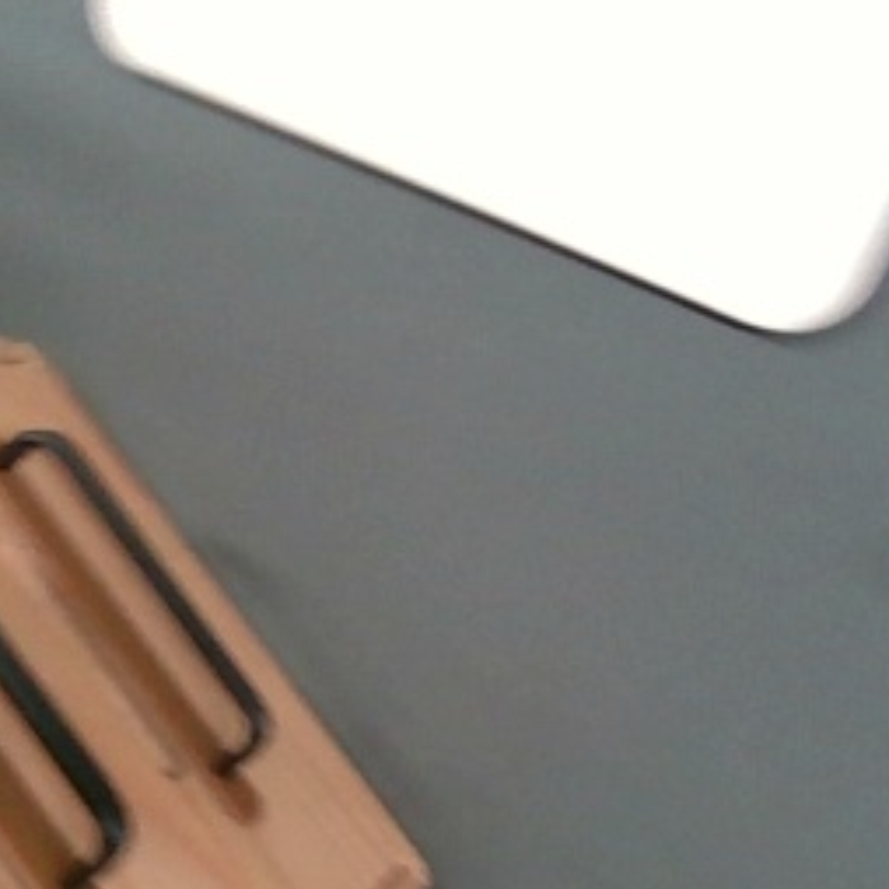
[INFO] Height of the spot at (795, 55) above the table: 0.0 centimeters
